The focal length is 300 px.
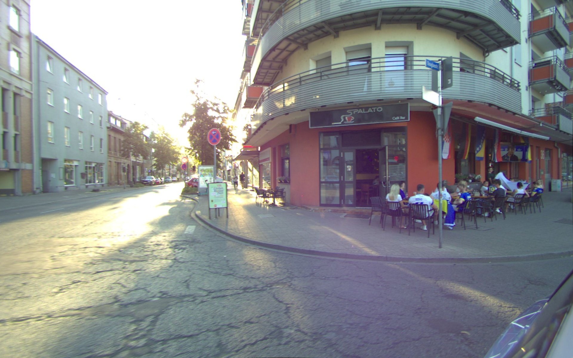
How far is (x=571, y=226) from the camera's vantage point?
8944 mm

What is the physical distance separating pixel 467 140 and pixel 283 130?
331 inches

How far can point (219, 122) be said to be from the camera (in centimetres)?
2727

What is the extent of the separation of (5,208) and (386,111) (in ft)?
62.9

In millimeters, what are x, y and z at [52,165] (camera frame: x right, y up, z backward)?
(-22735, 930, -29316)

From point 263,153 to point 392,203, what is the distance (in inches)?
576

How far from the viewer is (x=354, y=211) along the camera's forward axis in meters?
11.0

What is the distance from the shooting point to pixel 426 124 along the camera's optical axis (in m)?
11.1

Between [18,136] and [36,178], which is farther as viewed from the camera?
[36,178]

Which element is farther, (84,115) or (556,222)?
(84,115)

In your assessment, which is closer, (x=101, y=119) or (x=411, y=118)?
(x=411, y=118)

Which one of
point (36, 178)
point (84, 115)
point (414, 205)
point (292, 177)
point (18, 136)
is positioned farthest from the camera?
point (84, 115)

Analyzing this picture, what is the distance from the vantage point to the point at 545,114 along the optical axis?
1735 centimetres

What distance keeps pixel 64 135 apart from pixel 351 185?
105ft

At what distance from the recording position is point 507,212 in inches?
444

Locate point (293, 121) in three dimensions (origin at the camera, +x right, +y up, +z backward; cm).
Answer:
(50, 234, -1326)

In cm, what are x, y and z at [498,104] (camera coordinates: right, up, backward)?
(811, 258, -1113)

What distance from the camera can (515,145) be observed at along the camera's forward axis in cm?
1513

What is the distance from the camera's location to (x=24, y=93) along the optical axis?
24.7 m

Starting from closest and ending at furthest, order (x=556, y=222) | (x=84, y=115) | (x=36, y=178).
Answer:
(x=556, y=222) → (x=36, y=178) → (x=84, y=115)

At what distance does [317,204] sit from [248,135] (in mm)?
9693

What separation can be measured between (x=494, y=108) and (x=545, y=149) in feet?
41.1

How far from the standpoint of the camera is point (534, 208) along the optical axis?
40.2 feet
